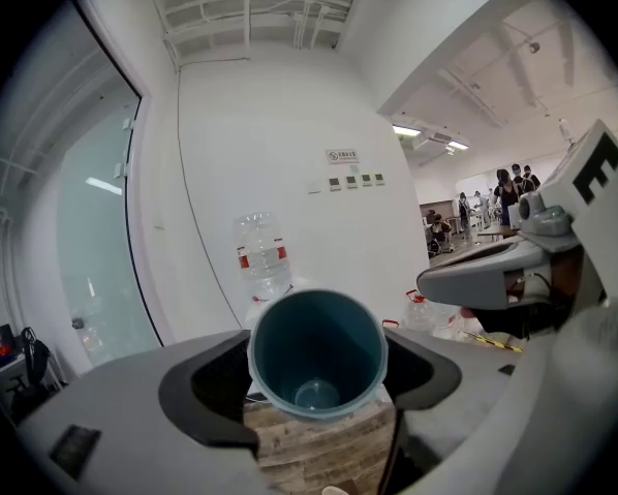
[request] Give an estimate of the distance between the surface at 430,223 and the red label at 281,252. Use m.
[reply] ~5.414 m
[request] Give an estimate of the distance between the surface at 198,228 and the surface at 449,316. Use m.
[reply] ~2.046 m
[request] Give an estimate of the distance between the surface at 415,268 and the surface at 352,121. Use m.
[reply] ~1.463 m
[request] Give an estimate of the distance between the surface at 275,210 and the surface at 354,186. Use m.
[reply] ~0.632 m
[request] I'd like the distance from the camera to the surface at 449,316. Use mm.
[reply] ~990 mm
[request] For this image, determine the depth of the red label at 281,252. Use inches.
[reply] ~31.7 in
